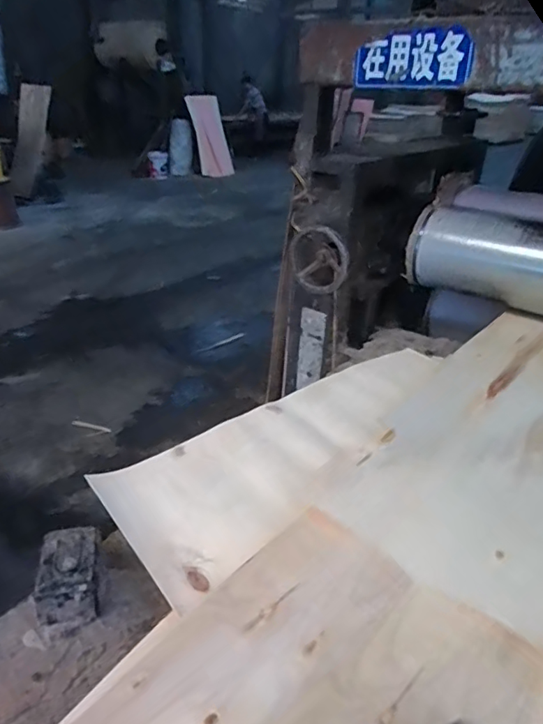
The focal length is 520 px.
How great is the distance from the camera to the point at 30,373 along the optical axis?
8.695 ft

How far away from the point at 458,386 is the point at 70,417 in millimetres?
2055

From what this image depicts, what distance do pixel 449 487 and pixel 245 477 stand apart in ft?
1.049

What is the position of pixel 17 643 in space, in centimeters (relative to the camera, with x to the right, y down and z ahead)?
(-30.8, 34.2, 63.2)

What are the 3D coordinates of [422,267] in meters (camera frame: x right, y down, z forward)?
(0.373, -0.234, 1.286)

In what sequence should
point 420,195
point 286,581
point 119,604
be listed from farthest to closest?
point 420,195 > point 119,604 > point 286,581

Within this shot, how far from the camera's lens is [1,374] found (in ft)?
8.619

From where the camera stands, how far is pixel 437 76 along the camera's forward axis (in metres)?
0.960

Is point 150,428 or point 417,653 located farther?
point 150,428

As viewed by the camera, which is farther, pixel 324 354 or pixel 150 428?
pixel 150 428

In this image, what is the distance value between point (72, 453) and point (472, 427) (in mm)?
1680

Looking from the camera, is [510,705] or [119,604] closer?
[510,705]

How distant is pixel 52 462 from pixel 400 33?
1.806m

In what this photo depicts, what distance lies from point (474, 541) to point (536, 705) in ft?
0.630

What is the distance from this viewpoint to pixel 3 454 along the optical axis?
2.028m

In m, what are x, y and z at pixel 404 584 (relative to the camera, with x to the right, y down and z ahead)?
(0.154, 0.258, 0.604)

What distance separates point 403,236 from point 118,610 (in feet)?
3.641

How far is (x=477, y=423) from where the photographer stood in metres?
0.848

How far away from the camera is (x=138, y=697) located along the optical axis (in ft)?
1.631

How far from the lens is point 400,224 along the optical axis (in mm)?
1361

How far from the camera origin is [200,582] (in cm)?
67.6

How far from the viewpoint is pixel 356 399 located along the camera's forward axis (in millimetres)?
1007

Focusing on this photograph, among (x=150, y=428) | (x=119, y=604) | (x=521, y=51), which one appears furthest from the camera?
(x=150, y=428)
